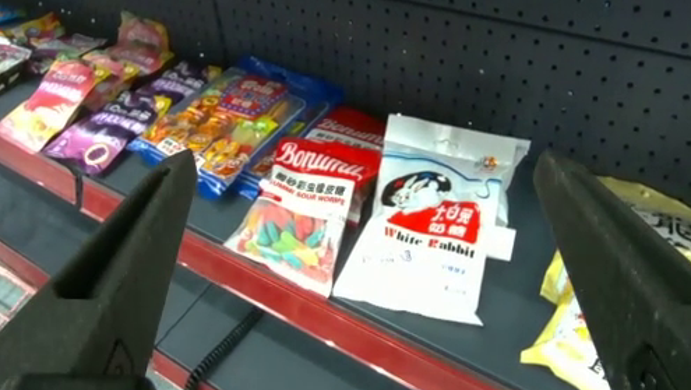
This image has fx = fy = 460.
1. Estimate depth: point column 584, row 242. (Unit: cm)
10.7
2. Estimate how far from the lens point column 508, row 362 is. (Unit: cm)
41.3
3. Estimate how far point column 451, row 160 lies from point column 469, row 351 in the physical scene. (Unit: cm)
20.2
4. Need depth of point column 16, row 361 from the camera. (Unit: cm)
6.8
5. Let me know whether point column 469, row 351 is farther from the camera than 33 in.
No.
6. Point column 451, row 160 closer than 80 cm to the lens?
Yes.
